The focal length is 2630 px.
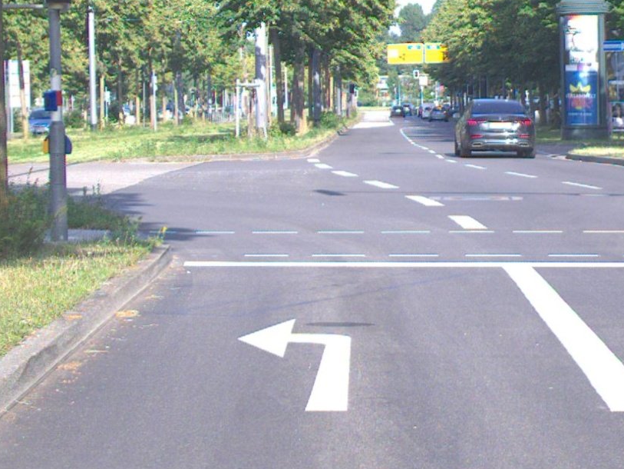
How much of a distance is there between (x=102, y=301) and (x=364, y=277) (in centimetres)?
466

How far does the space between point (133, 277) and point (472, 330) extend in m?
3.41

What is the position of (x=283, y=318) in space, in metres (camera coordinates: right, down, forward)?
(-0.19, 0.54, 17.23)

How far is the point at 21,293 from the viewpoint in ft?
57.0

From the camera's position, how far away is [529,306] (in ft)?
59.8

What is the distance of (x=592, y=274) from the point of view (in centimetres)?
2139

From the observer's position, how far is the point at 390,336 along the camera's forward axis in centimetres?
1612

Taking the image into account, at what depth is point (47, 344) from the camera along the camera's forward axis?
1406 cm

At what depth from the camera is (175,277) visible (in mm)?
20341

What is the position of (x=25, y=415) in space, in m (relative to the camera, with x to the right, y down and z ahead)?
(-1.30, 0.82, 12.06)

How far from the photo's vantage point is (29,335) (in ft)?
46.5

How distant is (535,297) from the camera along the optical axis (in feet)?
61.5

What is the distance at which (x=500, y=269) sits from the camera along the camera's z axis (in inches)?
871

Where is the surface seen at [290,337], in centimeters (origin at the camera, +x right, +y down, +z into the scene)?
(-13, 62, 1587)
